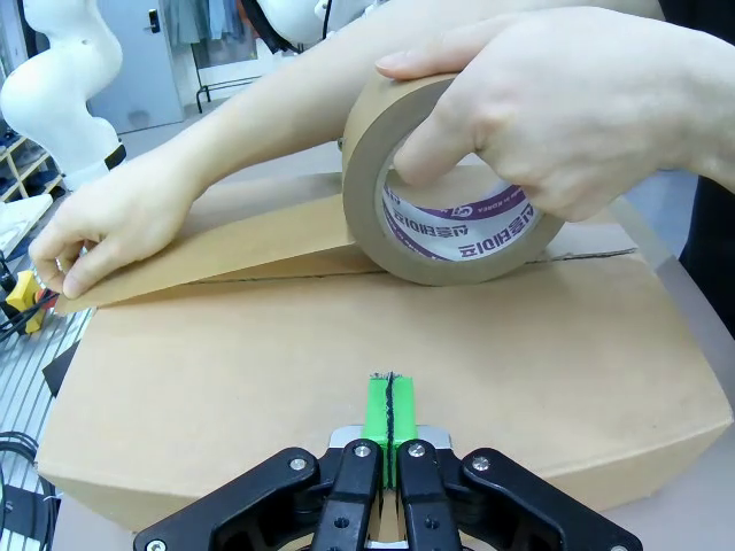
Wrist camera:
Seen from the camera, the surface at (610,527) lies at a depth of 7 cm.
distance from the surface at (113,486) to the surface at (149,282) is roughly 13 cm
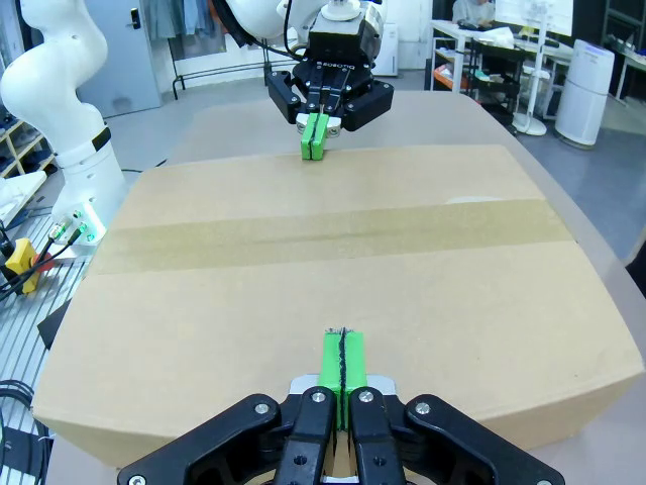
Seen from the camera, the surface at (408,328) lies at a depth of 17 cm.
distance from the surface at (586,441) to the surface at (356,56) is roughly 40 cm
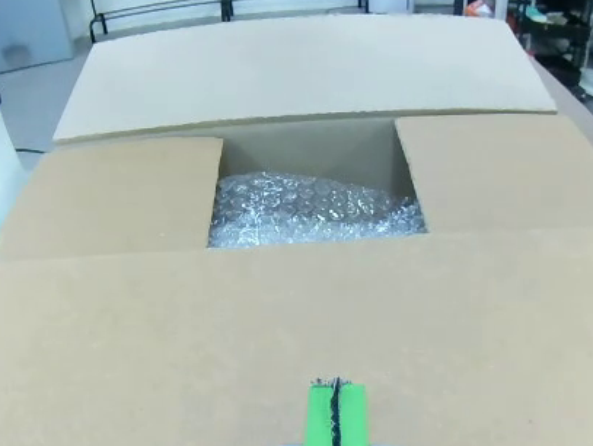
Seen from the camera, the surface at (44,101) lies at a depth of 294 cm.
distance from the surface at (487,435) to the surface at (251,12) is roughly 412 cm
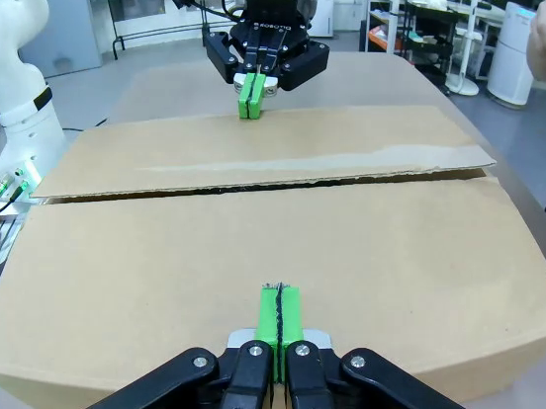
Seen from the camera, the surface at (530,184) lies at a depth of 177 cm.
distance from the surface at (106,401) to the surface at (391,37) is roughly 289 cm
